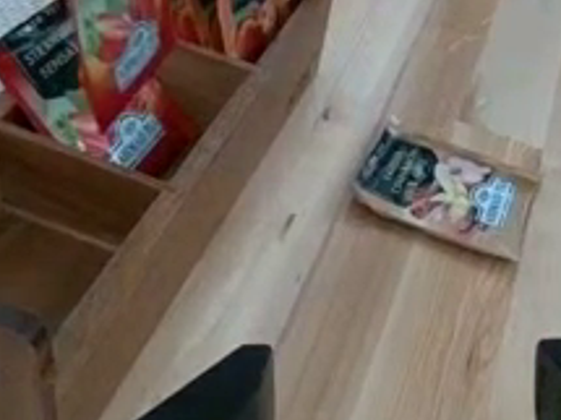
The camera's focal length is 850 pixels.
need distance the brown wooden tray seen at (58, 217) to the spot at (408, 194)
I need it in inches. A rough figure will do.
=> About 6 in.
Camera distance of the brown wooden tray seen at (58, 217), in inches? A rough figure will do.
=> 12 in.
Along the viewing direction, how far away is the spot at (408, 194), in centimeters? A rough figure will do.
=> Looks like 36 cm.
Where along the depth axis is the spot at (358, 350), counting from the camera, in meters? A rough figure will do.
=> Maybe 0.30 m.
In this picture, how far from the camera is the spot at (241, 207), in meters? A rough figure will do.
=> 0.35 m or so.
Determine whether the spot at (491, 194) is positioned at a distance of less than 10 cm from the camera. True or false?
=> False.
